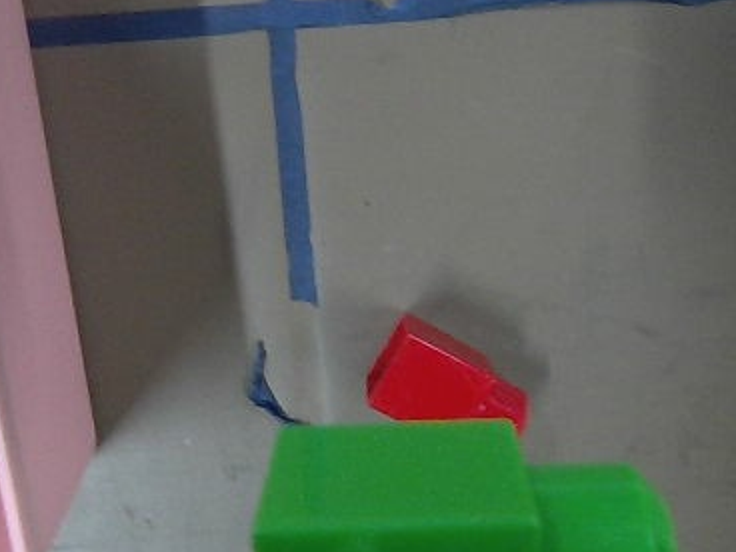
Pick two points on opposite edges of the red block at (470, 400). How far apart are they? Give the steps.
True span ≈ 5.9 cm
Opposite edges: (380, 355), (523, 427)
Apparent span = sqrt((523 - 380)^2 + (427 - 355)^2) = 160 px
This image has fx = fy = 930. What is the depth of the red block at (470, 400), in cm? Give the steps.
Distance = focal length * true span / apparent span = 930 * 5.9 / 160 = 34.3 cm
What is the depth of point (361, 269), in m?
0.35
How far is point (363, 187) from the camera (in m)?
0.35
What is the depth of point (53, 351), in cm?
31.6
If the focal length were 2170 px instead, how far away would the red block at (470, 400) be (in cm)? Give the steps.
Distance = focal length * true span / apparent span = 2170 * 5.9 / 160 = 80.0 cm
